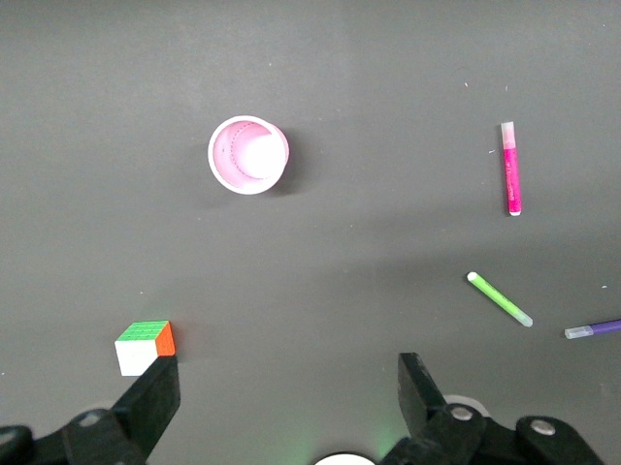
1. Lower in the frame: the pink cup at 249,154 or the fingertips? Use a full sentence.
In the frame, the fingertips appear lower than the pink cup at 249,154.
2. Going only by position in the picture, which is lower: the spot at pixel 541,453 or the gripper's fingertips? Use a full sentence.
The spot at pixel 541,453 is lower in the picture.
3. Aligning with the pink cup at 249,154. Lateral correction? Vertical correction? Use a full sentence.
The sideways and vertical offset from the gripper's axis to the pink cup at 249,154 is 7.8 cm left and 14.4 cm up.
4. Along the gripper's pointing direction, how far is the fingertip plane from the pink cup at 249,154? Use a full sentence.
Along where the gripper points, the separation between its tips and the pink cup at 249,154 is 37.0 cm.
